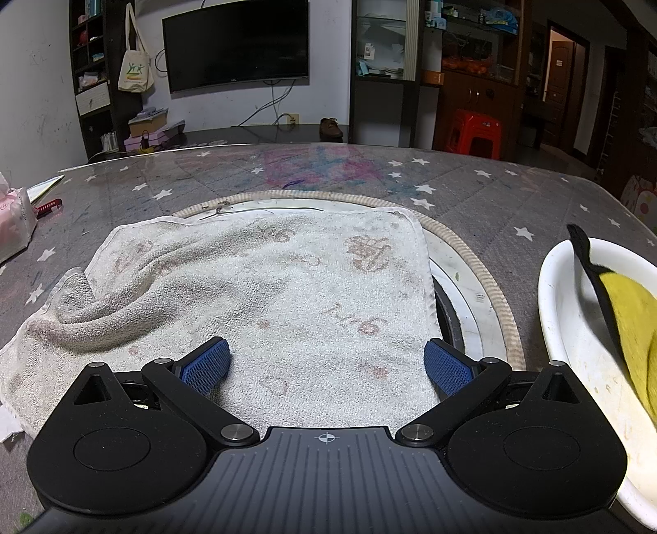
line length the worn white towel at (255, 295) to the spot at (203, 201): 6.3 inches
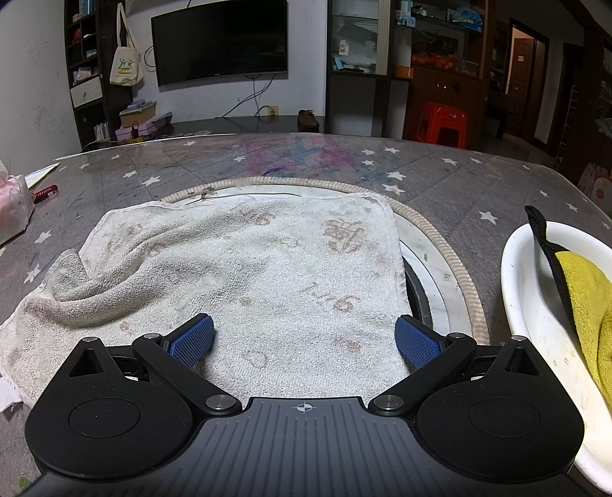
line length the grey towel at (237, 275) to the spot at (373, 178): 7.7 inches
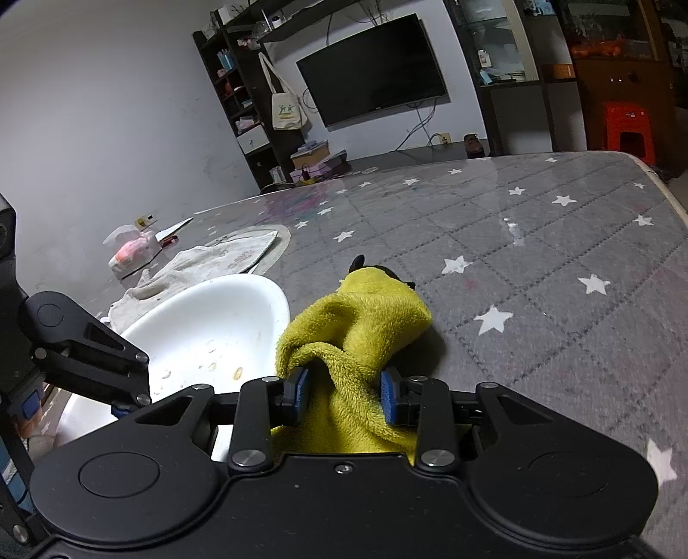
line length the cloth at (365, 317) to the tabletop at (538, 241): 6.9 inches
